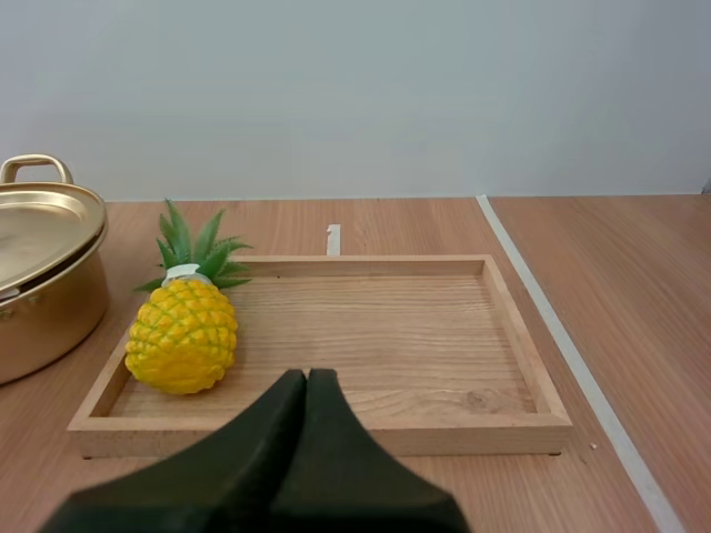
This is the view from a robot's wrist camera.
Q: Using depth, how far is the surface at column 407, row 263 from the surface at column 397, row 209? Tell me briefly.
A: 13.5 centimetres or so.
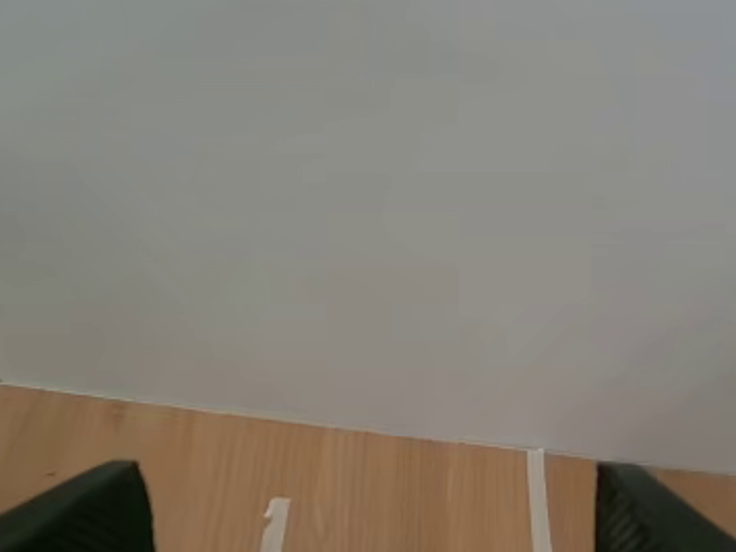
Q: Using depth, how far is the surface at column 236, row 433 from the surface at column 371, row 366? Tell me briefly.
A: 10.2 centimetres or so.
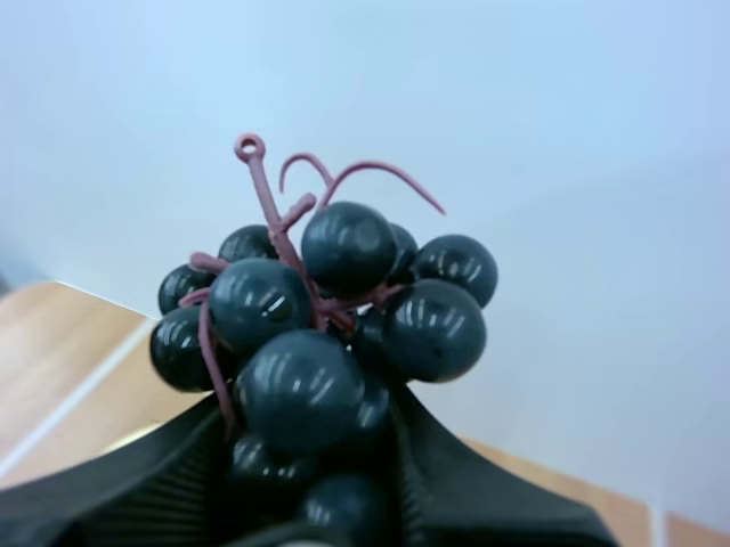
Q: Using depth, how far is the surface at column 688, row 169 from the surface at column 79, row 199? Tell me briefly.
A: 55.2 centimetres or so.
